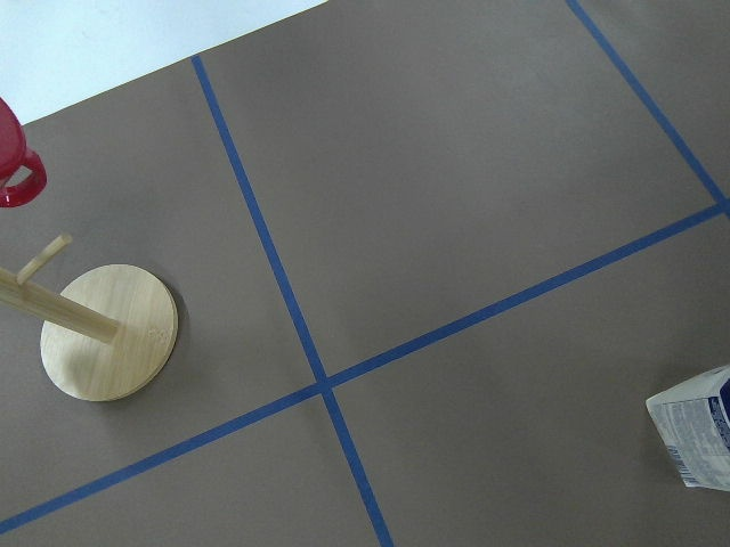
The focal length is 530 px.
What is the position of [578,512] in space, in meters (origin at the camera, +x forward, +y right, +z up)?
(0.415, 0.167, -0.185)

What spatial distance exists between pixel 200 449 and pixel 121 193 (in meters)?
0.27

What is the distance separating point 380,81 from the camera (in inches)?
22.03

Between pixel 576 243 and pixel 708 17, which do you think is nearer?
pixel 576 243

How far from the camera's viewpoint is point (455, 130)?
0.53 metres

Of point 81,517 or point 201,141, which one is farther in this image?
point 201,141

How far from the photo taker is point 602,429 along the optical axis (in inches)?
17.03

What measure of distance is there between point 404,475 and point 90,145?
46.3 cm

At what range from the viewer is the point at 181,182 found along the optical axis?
0.54 metres

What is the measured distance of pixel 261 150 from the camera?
0.55 meters

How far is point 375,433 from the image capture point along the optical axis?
447 millimetres

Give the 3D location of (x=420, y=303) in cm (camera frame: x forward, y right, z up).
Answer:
(47.9, 4.9, -2.5)

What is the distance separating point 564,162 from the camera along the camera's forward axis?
20.15 inches

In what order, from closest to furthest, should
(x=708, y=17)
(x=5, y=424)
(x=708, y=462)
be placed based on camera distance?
(x=708, y=462), (x=5, y=424), (x=708, y=17)

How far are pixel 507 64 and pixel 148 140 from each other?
0.38 meters

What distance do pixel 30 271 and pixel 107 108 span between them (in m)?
0.29

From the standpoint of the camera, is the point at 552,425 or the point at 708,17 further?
the point at 708,17

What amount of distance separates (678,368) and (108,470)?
490mm

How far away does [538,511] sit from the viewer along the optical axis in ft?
1.37

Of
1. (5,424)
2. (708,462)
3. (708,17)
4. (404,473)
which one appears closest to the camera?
(708,462)

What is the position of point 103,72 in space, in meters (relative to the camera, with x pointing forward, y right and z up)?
(0.619, -0.307, 0.239)

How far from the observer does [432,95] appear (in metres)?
0.55

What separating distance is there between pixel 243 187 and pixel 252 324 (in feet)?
0.47
